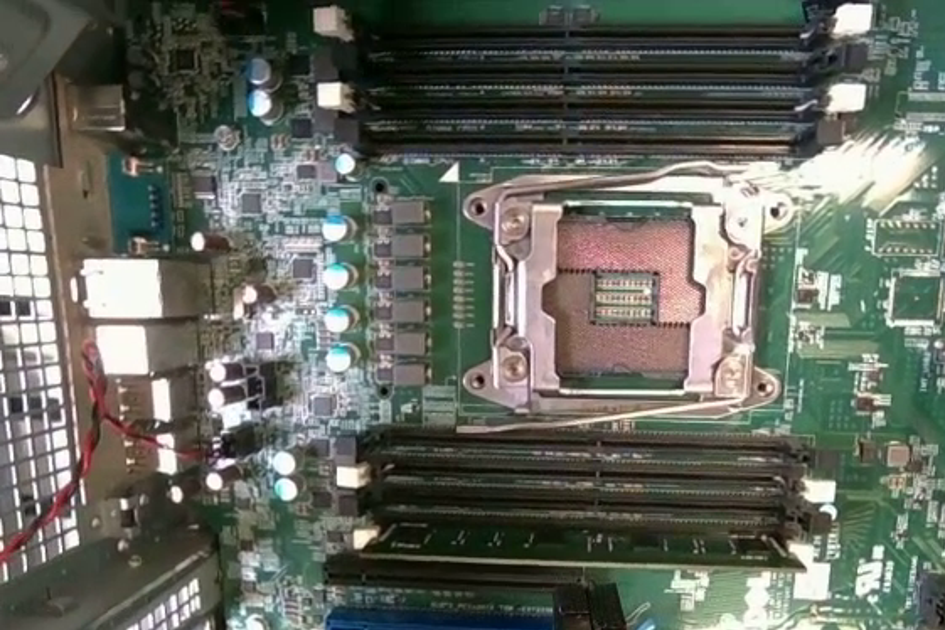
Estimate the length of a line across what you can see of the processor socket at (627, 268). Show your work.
Real span ≈ 7.2 cm
Edges: (625, 175), (630, 406)
Span in pixels = √((630 - 625)² + (406 - 175)²) = 231 px
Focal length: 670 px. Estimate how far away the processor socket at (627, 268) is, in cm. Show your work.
Depth = focal length × real span / span in pixels = 670 × 7.2 / 231 = 20.9 cm
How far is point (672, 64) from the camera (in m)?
0.197
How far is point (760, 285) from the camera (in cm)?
20.9
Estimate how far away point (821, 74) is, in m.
0.189
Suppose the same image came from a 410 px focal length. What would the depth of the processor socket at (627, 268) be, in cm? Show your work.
Depth = focal length × real span / span in pixels = 410 × 7.2 / 231 = 12.8 cm
